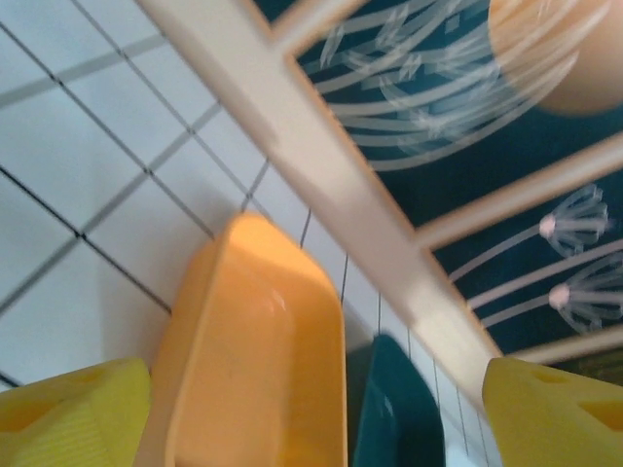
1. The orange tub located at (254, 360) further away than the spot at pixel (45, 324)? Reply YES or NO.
YES.
